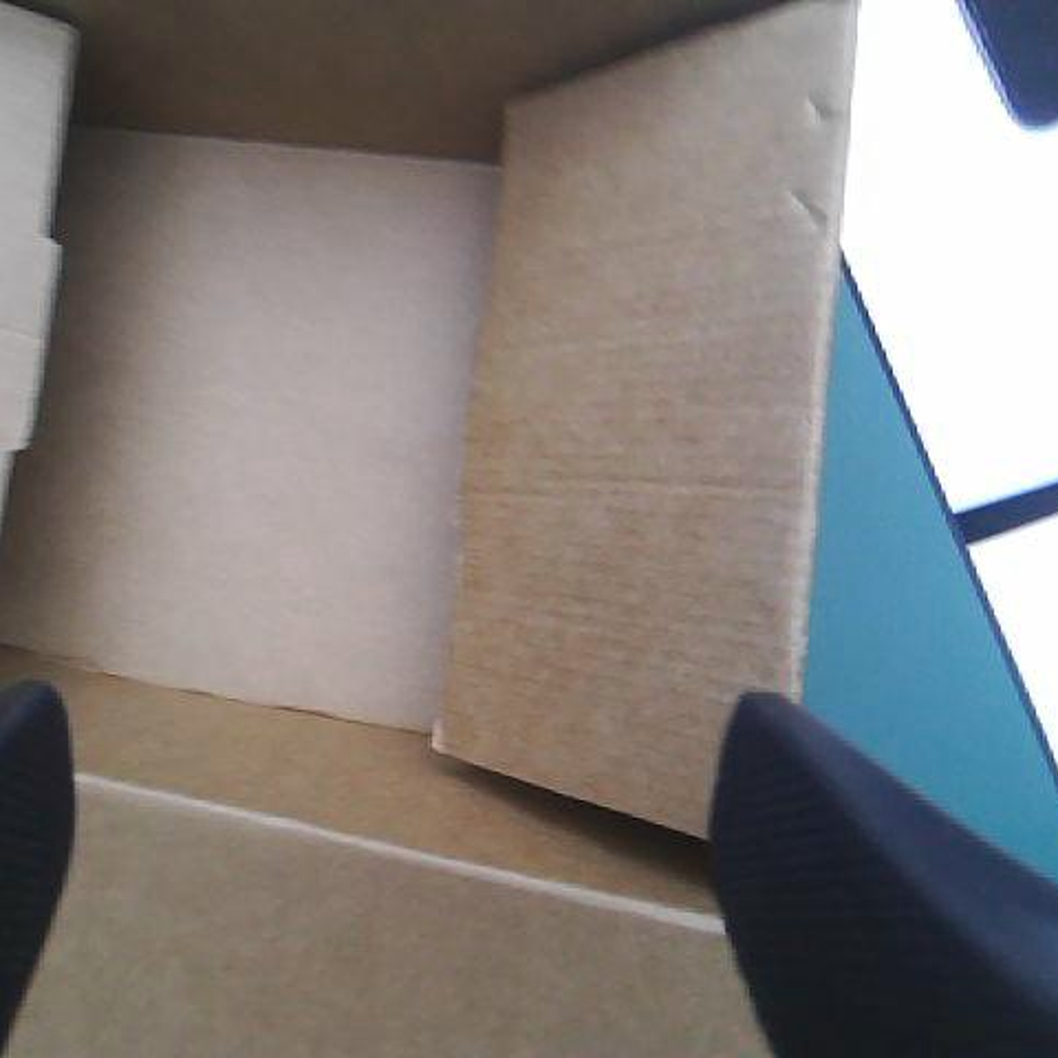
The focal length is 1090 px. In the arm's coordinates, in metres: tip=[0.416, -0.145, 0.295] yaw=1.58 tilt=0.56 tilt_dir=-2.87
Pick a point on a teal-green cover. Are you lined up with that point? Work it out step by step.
Teal-green cover: pixel (911, 673)
Going straight down, the gripper lands at: (495, 711)
Offset right in the image: about 0.118 m
Offset up in the image: about 0.015 m
Image right, in the arm's axes = (cos(yaw), sin(yaw)) = (cos(1.58), sin(1.58)) = (-0.009, 1.000)
Image up, in the arm's axes = (-sin(yaw), cos(yaw)) = (-1.000, -0.009)
Move = offset right * image right + offset up * image up = 0.118 * (-0.009, 1.000) + 0.015 * (-1.000, -0.009) = (-0.016, 0.118) m
Target = tip + move = (0.416, -0.145) + (-0.016, 0.118) = (0.400, -0.027) m
Distance to move = sqrt((-0.016)^2 + 0.118^2) = 0.119 m
Lined up (within 0.02 m)? 0.119 >= 0.02, so no
